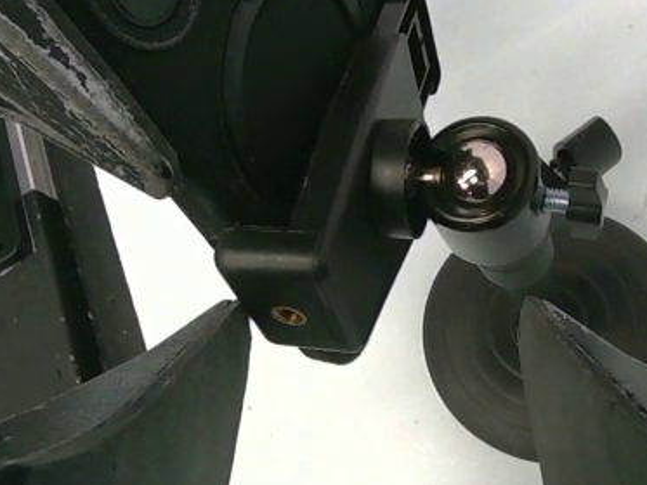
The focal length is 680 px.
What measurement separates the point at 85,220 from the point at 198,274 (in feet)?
0.31

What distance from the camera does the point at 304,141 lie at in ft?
0.51

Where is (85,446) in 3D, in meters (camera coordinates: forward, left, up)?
(0.075, 0.025, -0.022)

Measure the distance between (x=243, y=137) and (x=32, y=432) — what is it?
73 mm

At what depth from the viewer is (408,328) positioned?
1.062 feet

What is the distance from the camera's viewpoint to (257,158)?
0.14m

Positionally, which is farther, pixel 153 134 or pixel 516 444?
pixel 516 444

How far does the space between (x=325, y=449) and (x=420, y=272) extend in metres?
0.10

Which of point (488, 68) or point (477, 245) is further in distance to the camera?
point (488, 68)

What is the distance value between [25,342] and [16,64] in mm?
327

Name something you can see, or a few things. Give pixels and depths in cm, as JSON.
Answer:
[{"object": "shiny ball joint", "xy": [472, 172], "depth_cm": 14.4}]

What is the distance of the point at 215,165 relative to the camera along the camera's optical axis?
0.440ft

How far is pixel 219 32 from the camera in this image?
130mm

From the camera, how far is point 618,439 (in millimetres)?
81

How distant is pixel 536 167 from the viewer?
0.14 metres

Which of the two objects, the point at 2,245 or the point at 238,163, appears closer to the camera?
the point at 238,163

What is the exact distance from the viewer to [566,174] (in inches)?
6.31

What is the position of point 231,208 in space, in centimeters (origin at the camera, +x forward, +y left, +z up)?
(14.0, 1.8, 0.7)
